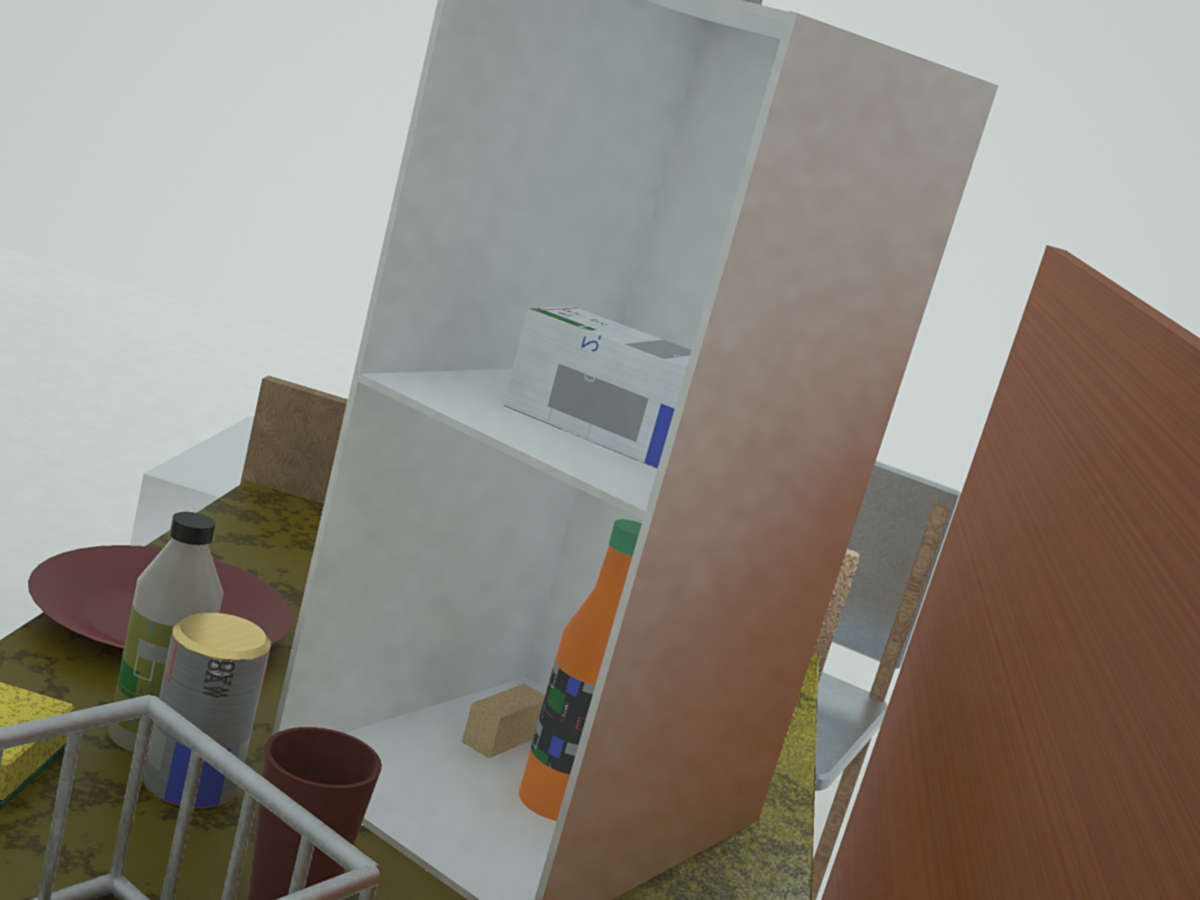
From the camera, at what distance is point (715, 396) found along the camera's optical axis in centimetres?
90.7

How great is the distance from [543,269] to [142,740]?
0.471 m

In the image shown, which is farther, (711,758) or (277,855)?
(711,758)

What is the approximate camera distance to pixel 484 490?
1201mm

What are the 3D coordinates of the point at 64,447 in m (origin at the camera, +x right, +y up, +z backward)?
(-1.440, 0.007, -4.016)

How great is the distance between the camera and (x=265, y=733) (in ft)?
3.773

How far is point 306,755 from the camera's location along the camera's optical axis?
0.947 metres

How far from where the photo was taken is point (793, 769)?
1.334m

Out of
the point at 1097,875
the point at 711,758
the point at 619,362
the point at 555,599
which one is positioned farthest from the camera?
the point at 555,599

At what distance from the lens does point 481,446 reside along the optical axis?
3.858ft

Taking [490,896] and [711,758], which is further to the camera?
[711,758]

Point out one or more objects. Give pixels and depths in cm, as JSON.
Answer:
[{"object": "can", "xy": [210, 699], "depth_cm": 99.7}]

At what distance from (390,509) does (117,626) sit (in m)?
0.297

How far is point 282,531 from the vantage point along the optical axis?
1557 mm

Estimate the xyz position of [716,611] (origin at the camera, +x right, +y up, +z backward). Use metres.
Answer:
(0.079, -0.110, -1.018)

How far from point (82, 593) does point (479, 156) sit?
0.541 meters

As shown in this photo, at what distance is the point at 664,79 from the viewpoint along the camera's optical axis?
1.189 m

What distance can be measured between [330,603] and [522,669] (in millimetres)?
292
